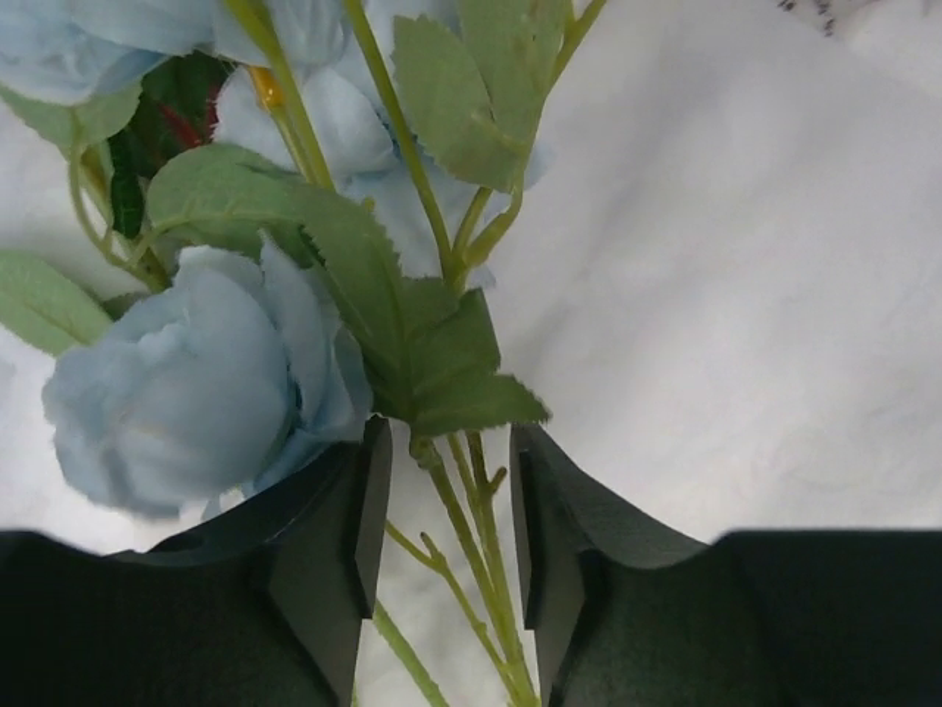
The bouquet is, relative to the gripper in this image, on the left.
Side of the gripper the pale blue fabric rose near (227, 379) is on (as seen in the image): left
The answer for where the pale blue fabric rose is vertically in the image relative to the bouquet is down.
